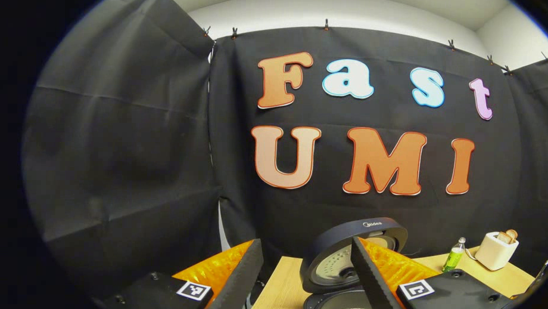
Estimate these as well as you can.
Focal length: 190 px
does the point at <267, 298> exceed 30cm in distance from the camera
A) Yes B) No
A
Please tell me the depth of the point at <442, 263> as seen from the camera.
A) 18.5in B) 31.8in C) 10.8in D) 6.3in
A
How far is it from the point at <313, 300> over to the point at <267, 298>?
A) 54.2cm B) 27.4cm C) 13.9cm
B
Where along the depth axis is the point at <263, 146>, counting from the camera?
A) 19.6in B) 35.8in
B
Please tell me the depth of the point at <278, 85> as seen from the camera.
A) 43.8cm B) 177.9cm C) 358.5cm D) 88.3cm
D
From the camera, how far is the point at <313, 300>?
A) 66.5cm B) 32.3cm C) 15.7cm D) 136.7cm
B
